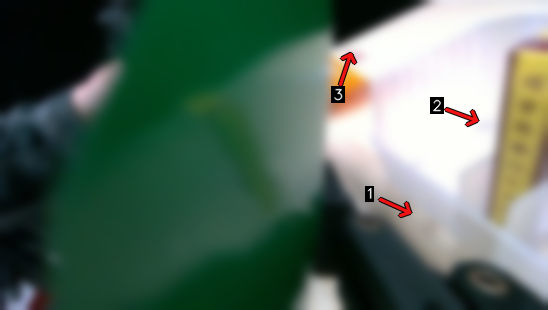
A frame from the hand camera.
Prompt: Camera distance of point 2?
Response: I'd say 258 millimetres.

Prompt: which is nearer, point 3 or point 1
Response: Point 1 is the nearer one.

